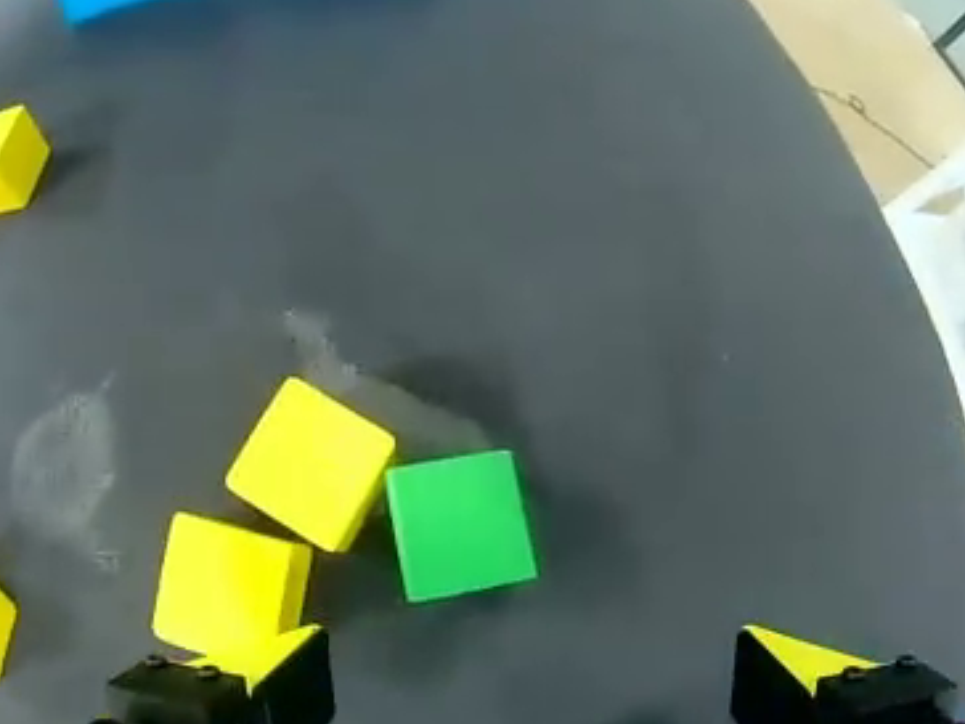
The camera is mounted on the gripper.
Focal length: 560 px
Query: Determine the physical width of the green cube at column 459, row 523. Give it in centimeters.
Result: approx. 2.9 centimeters
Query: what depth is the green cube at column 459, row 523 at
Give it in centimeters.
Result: approx. 11.8 centimeters
